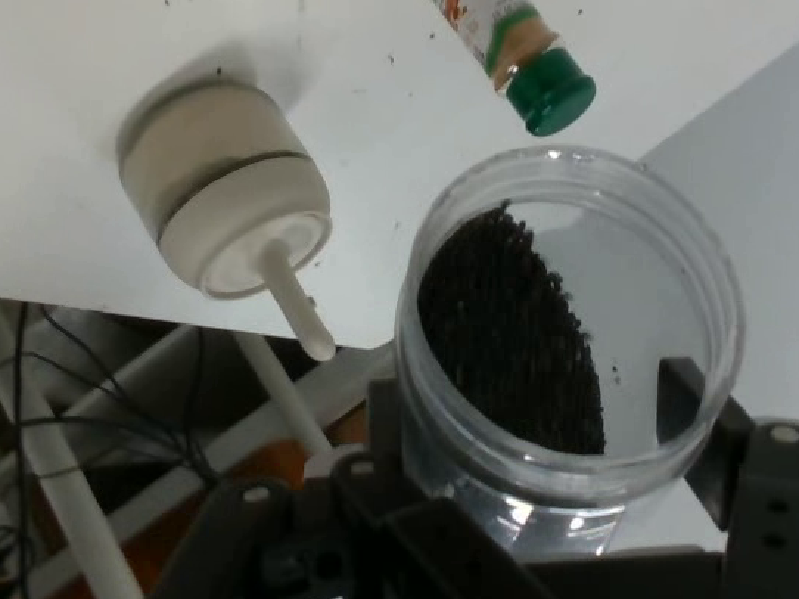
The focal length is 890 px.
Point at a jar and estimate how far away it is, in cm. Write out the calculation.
Position in the image: (524, 56)
Edge pixels: (474, 55), (534, 9)
Apparent size = √((534 − 474)² + (55 − 9)²) = 76 px
Real size ≈ 3.3 cm
Depth = focal length × real size / apparent size = 890 × 3.3 / 76 = 38.6 cm
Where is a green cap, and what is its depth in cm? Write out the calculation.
Position in the image: (550, 90)
Edge pixels: (521, 116), (579, 67)
Apparent size = √((579 − 521)² + (116 − 67)²) = 76 px
Real size ≈ 3.2 cm
Depth = focal length × real size / apparent size = 890 × 3.2 / 76 = 37.5 cm
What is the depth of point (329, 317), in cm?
79.1
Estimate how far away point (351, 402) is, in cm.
146.4
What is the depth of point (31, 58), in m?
0.34
